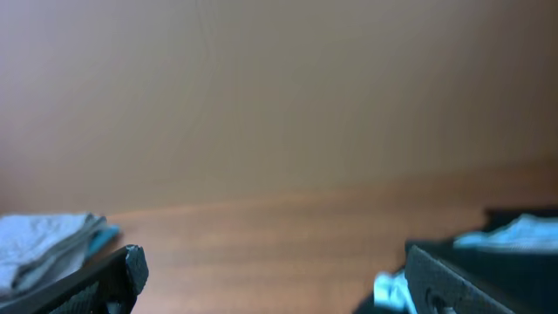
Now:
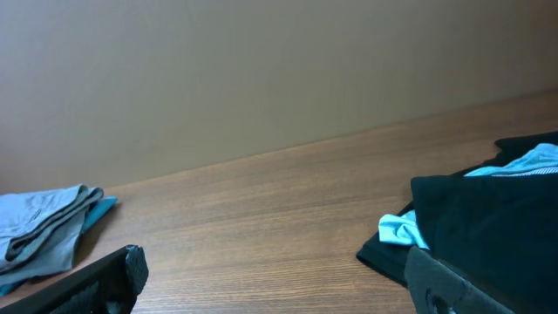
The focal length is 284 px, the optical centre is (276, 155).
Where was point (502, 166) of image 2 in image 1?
[488, 234]
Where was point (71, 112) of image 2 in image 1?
[86, 140]
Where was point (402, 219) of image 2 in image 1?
[395, 282]
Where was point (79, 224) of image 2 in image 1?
[82, 254]
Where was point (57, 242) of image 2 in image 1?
[60, 271]
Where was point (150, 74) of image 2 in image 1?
[167, 114]
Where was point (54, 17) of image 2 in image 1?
[87, 56]
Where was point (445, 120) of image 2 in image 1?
[439, 181]
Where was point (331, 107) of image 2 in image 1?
[333, 159]
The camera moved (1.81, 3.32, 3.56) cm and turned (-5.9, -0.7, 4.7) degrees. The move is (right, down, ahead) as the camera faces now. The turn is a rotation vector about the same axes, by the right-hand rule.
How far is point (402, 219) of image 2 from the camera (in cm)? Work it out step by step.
In image 1: (395, 282)
Lens distortion: small
Without the rotation = (395, 282) rotated by (5.9, 0.7, -4.7) degrees = (403, 239)
Parallax in y = 239 − 219 = 20 px
Pixels from centre = 239 − 155 = 84 px
Depth = (focal length × move down − pixels from centre × move ahead) ÷ parallax = (284 × 3.32 − 84 × 3.56) ÷ 20 = (942.88 − 299.04) ÷ 20 = 643.84 ÷ 20 = 32.2 cm
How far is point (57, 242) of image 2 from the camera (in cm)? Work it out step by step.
In image 1: (60, 271)
Lens distortion: small
Without the rotation = (60, 271) rotated by (5.9, 0.7, -4.7) degrees = (82, 253)
Parallax in x = 82 − 57 = 25 px
Pixels from centre = 82 − 276 = -194 px
Depth = (focal length × move right − pixels from centre × move ahead) ÷ parallax = (284 × 1.81 − (-194) × 3.56) ÷ 25 = (514.04 − (-690.64)) ÷ 25 = 1204.68 ÷ 25 = 48.2 cm
